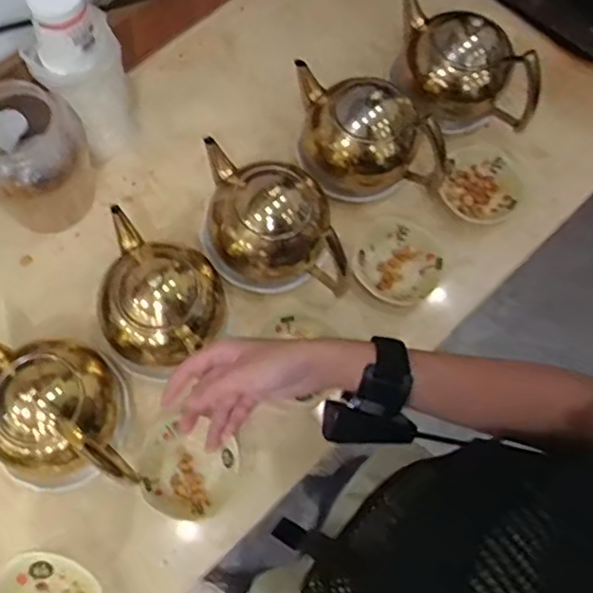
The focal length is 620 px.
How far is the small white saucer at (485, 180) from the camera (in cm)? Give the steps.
Edges: (438, 190), (522, 189)
True size ≈ 10.2 cm
Apparent size = sqrt((522 - 438)^2 + (190 - 189)^2) = 84 px
Distance from the camera = focal length * true size / apparent size = 620 * 10.2 / 84 = 75.3 cm
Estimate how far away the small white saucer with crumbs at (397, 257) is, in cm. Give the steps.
Edges: (352, 262), (443, 262)
True size ≈ 10.6 cm
Apparent size = 443 - 352 = 91 px
Distance from the camera = focal length * true size / apparent size = 620 * 10.6 / 91 = 72.2 cm
